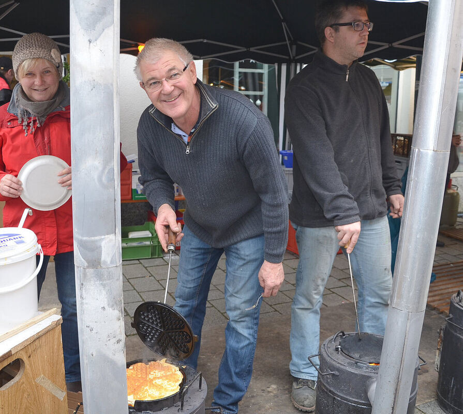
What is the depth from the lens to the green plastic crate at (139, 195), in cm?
566.4
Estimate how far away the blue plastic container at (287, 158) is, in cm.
615.2
